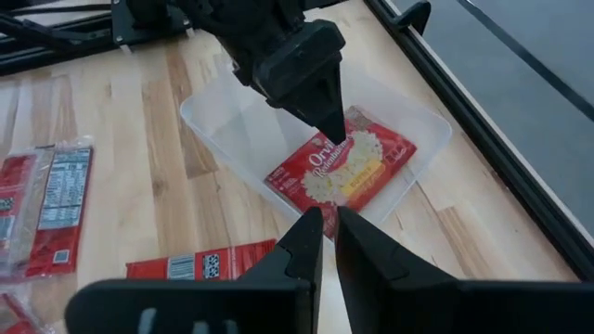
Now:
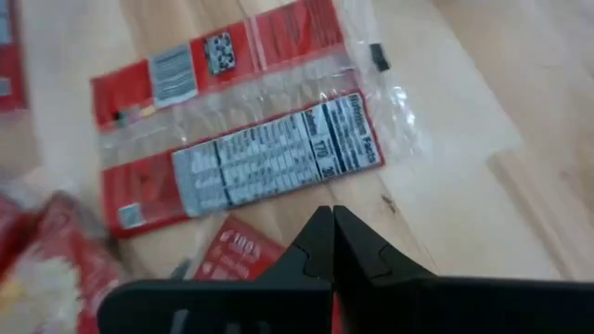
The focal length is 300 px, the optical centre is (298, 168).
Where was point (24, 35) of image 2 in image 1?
[83, 216]
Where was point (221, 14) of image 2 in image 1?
[213, 231]
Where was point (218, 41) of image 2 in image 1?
[210, 260]
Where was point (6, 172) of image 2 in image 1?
[40, 315]
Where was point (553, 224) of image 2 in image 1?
out of view
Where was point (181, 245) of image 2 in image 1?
out of view
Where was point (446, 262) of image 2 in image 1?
out of view
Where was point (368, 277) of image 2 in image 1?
on the gripper
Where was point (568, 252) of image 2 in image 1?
out of view
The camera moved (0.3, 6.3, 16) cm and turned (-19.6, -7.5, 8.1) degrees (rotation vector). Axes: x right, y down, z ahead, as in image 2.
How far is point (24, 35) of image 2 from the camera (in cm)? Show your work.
In image 1: (83, 216)
Lens distortion: small
Without the rotation = (83, 216) rotated by (19.6, 7.5, -8.1) degrees = (141, 138)
Parallax in x = 141 − 24 = 117 px
Pixels from centre = 141 − 298 = -157 px
Depth = (focal length × move right − pixels from centre × move ahead) ÷ parallax = (300 × 0.3 − (-157) × 16) ÷ 117 = (90 − (-2512)) ÷ 117 = 2602 ÷ 117 = 22.2 cm
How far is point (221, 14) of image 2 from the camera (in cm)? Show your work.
In image 1: (213, 231)
Lens distortion: small
Without the rotation = (213, 231) rotated by (19.6, 7.5, -8.1) degrees = (258, 135)
Parallax in y = 135 − 14 = 121 px
Pixels from centre = 135 − 168 = -33 px
Depth = (focal length × move down − pixels from centre × move ahead) ÷ parallax = (300 × 6.3 − (-33) × 16) ÷ 121 = (1890 − (-528)) ÷ 121 = 2418 ÷ 121 = 20.0 cm
